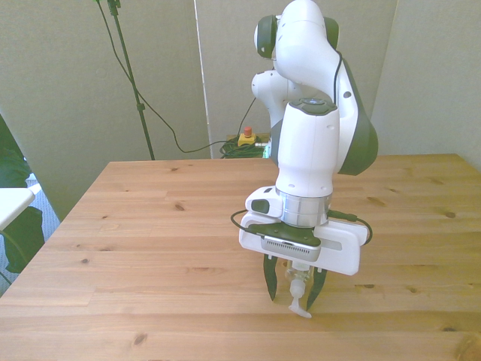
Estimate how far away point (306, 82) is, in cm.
61.3
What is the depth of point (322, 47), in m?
0.571
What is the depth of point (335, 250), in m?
0.450
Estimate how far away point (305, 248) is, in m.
0.469
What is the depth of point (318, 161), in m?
0.403
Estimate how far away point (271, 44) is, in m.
0.739
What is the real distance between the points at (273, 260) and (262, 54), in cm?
53.5
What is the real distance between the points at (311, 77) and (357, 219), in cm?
31.1
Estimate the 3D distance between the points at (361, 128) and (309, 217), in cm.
17.6
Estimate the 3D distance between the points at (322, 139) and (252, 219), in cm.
17.7
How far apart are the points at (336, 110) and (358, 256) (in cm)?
21.6
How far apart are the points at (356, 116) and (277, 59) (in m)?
0.212
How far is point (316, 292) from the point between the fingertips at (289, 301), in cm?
6.3
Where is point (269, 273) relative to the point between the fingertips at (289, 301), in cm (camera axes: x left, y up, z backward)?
3.8, 5.4, 1.3
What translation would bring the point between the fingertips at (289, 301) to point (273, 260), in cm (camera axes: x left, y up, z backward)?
3.2, 7.9, 2.3
